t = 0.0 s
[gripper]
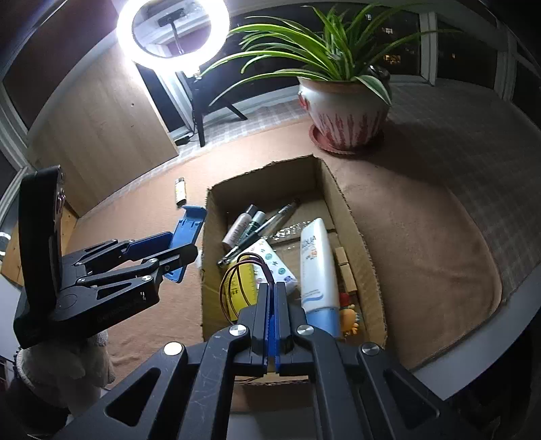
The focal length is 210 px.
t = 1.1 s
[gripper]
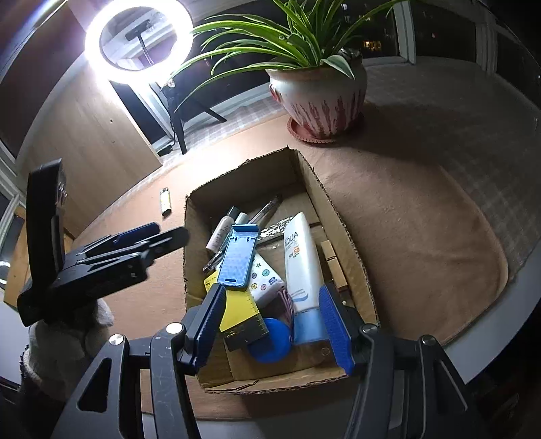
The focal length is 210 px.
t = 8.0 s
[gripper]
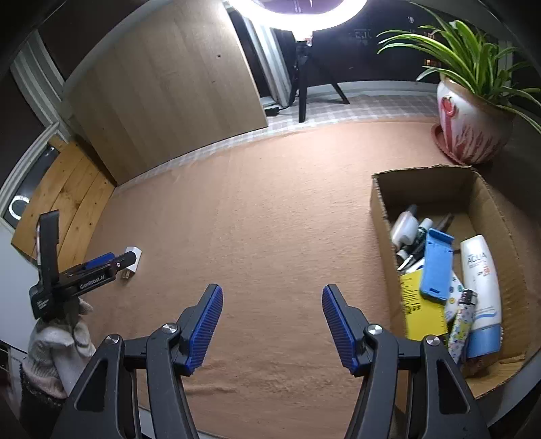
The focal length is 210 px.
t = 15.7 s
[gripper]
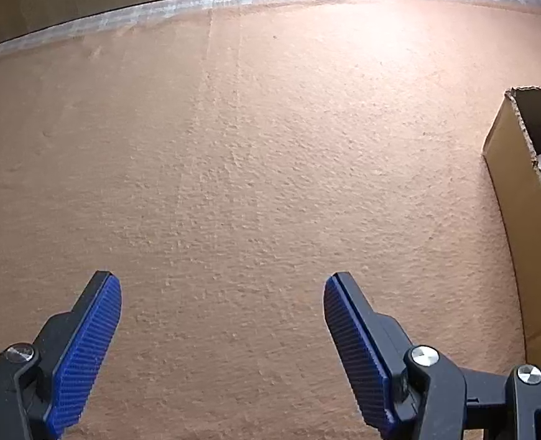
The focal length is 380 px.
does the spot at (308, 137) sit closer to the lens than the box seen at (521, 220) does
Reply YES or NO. NO
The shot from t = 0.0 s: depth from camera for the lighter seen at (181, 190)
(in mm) It's about 402 millimetres away.
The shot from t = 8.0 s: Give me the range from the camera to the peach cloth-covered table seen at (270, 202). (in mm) It's about 317 millimetres away.
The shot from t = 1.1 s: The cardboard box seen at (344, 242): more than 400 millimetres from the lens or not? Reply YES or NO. NO
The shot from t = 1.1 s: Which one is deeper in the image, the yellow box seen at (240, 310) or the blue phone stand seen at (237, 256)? The blue phone stand is farther.
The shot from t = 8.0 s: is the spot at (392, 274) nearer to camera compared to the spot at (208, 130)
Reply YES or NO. YES
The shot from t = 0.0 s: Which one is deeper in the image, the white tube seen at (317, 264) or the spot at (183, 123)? Probably the spot at (183, 123).
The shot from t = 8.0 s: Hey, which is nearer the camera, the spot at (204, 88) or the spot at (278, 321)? The spot at (278, 321).
